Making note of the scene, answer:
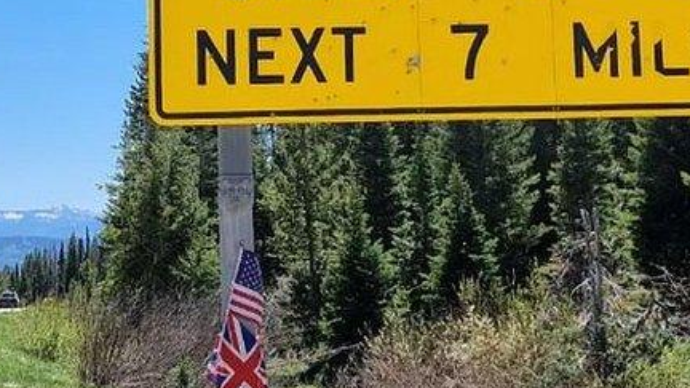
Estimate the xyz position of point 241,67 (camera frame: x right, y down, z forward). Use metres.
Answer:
(-0.45, -0.55, 4.92)

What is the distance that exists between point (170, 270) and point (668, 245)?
17.4 m

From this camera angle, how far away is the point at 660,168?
39.6 m

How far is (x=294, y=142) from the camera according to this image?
51.2 metres

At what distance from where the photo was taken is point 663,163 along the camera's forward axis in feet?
130

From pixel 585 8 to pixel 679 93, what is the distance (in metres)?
0.55

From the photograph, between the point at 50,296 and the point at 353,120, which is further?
the point at 50,296

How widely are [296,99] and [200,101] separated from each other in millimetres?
419

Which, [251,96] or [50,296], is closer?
[251,96]

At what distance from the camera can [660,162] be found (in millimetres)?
39508

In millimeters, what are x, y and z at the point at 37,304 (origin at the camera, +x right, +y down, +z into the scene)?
(-8481, 3037, 30491)

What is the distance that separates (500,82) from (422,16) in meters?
0.45

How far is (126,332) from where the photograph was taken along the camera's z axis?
22.3 meters

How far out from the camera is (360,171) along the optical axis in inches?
2312

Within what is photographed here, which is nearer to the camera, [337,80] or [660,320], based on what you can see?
[337,80]

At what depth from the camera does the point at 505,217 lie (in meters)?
48.9

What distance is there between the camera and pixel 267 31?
496 centimetres

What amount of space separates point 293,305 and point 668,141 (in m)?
14.8

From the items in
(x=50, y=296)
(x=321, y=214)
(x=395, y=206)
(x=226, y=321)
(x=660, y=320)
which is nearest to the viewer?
(x=226, y=321)

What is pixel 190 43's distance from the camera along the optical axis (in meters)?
4.94

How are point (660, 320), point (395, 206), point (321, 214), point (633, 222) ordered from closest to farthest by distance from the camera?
point (660, 320)
point (633, 222)
point (321, 214)
point (395, 206)

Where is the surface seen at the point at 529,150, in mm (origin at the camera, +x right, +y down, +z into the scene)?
(9717, -2242, 59363)

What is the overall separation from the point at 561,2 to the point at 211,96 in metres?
1.59
